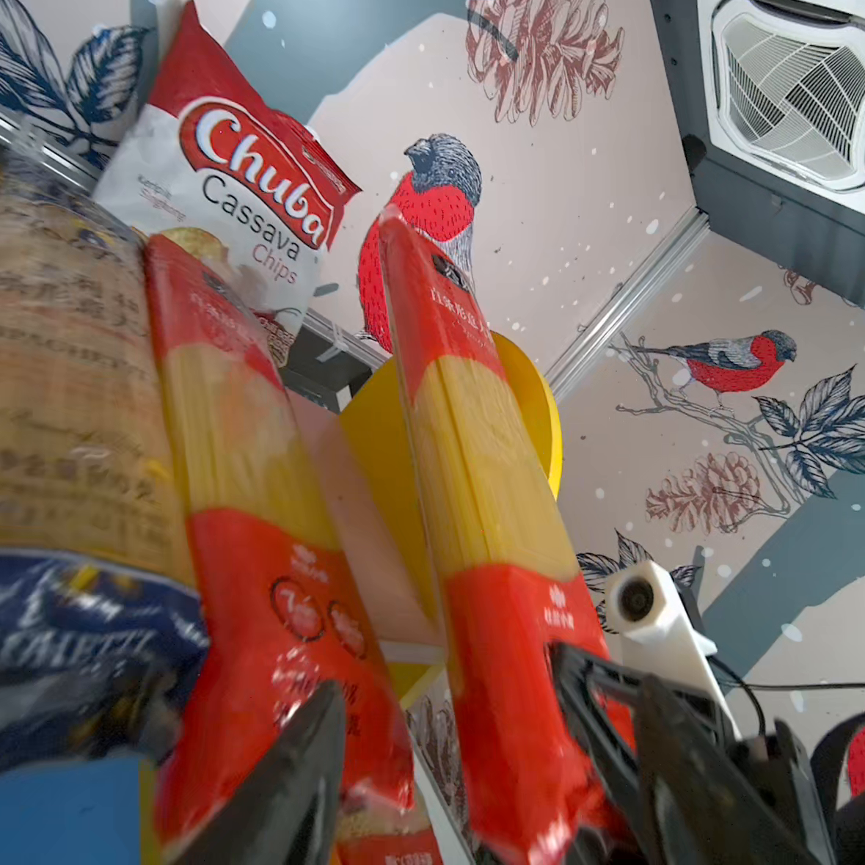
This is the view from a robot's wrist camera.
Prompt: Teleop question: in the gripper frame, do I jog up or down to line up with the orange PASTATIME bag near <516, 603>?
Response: down

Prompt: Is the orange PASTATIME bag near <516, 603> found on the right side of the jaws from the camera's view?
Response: yes

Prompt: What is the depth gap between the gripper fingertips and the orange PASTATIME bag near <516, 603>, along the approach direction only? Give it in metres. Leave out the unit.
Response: 0.058

